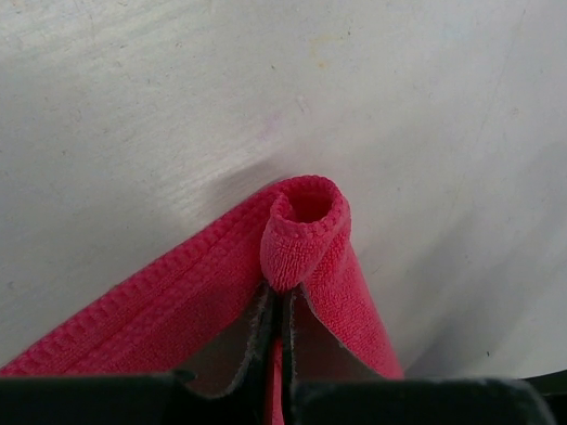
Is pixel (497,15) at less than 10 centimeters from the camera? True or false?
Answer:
false
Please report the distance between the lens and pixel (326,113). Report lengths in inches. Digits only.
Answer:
6.4
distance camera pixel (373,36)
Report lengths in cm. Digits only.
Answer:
16.5
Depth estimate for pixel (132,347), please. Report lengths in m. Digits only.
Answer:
0.139
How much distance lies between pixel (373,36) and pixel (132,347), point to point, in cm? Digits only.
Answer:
14.3
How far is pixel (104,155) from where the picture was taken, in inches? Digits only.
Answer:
5.0
